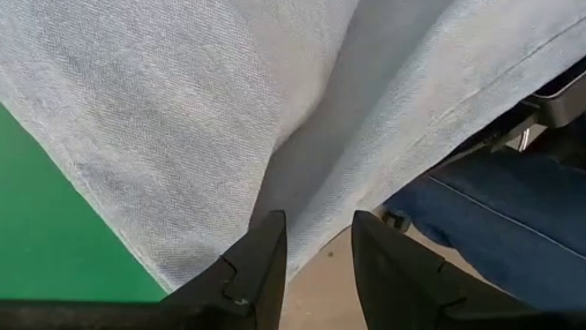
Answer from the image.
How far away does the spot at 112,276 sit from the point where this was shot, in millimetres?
Somewhere near 272 mm.

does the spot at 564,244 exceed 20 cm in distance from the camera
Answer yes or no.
Yes.

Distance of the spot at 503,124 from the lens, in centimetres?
Looks like 27 cm.

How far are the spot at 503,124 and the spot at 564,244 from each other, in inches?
About 13 in apart.

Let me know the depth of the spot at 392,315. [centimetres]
Looks like 7 cm.

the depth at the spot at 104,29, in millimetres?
The spot at 104,29 sits about 129 mm away.

